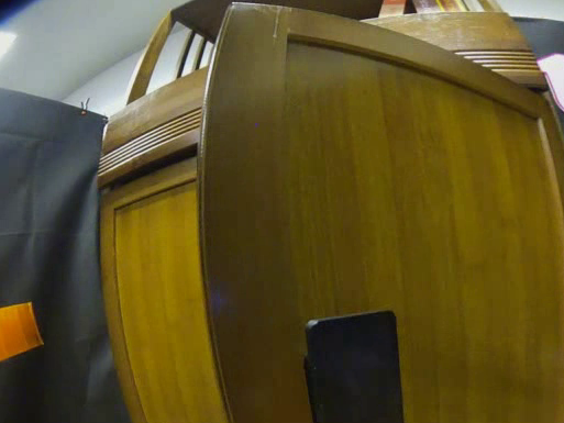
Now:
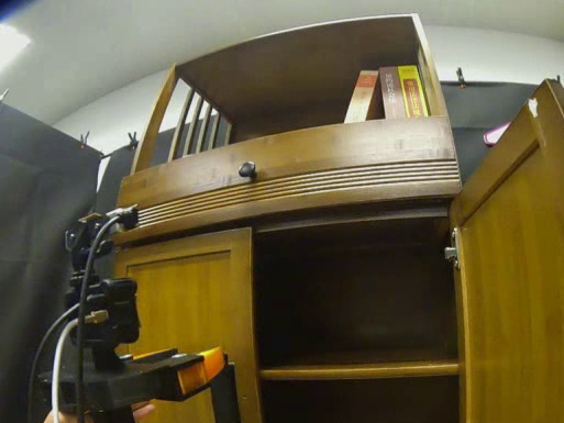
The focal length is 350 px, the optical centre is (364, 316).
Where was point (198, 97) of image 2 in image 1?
[199, 38]
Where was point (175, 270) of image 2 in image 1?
[167, 203]
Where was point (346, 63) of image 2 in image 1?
out of view
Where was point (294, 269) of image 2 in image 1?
hidden
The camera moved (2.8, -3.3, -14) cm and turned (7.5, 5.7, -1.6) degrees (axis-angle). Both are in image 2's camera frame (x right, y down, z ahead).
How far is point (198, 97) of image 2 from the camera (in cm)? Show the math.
In image 1: (199, 38)
Lens distortion: too large to triangulate
Depth: about 74.5 cm
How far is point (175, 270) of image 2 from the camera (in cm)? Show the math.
In image 1: (167, 203)
Lens distortion: too large to triangulate
Depth: about 49.2 cm
